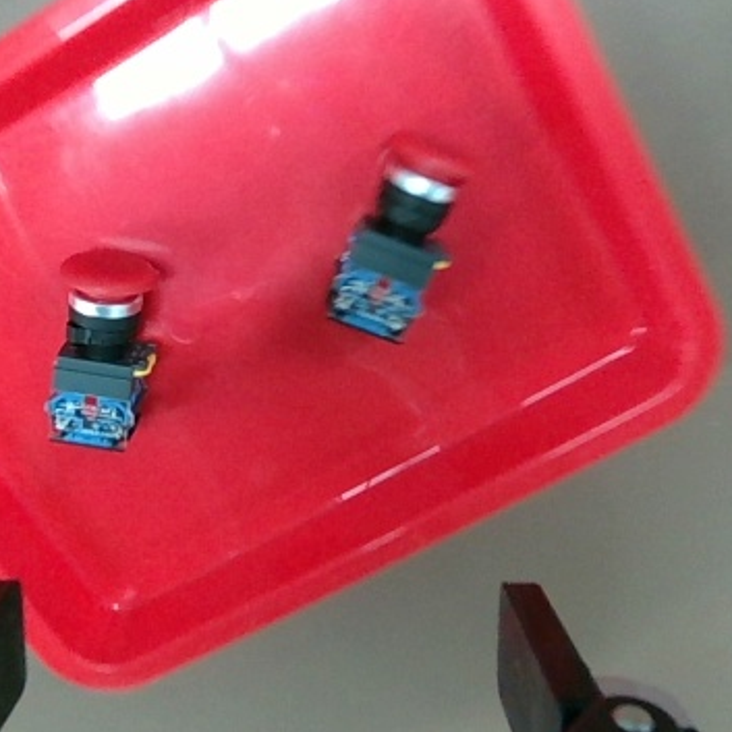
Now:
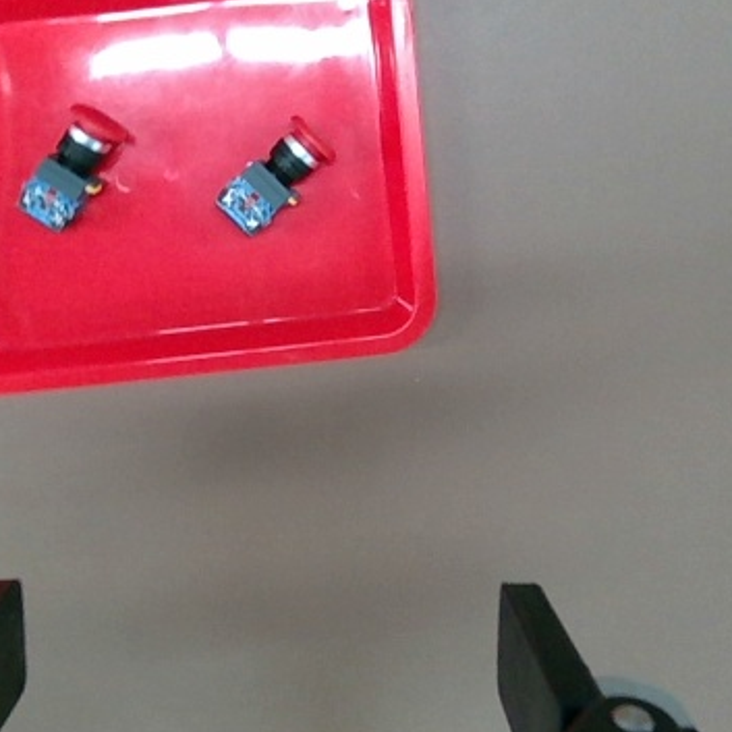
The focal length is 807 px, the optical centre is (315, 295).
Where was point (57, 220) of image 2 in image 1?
[115, 434]
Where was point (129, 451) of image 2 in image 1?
[348, 668]
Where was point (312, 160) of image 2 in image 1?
[444, 191]
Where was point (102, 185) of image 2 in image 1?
[155, 352]
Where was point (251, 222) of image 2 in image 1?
[394, 323]
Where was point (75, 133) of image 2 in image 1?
[83, 307]
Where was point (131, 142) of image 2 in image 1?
[167, 274]
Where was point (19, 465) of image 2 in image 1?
out of view
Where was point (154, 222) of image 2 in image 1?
[250, 367]
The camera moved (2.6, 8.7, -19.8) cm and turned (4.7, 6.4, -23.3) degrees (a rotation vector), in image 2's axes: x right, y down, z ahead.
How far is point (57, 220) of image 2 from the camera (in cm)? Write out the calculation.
Same point in image 1: (115, 434)
Lens distortion: small
With the camera's turn undone = (115, 434) rotated by (-4.7, -6.4, 23.3) degrees = (-40, 394)
Parallax in y = 394 - 220 = 174 px
Pixels from centre = 394 - 295 = 99 px
Depth = (focal length * move down - pixels from centre * move ahead) / parallax = (807 * 8.7 - 99 * (-19.8)) / 174 = (7020.9 - (-1960.2)) / 174 = 8981.1 / 174 = 51.6 cm
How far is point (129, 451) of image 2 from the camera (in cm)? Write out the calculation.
Same point in image 1: (348, 668)
Lens distortion: small
With the camera's turn undone = (348, 668) rotated by (-4.7, -6.4, 23.3) degrees = (87, 718)
Parallax in y = 718 - 451 = 267 px
Pixels from centre = 718 - 295 = 423 px
Depth = (focal length * move down - pixels from centre * move ahead) / parallax = (807 * 8.7 - 423 * (-19.8)) / 267 = (7020.9 - (-8375.4)) / 267 = 15396.3 / 267 = 57.7 cm
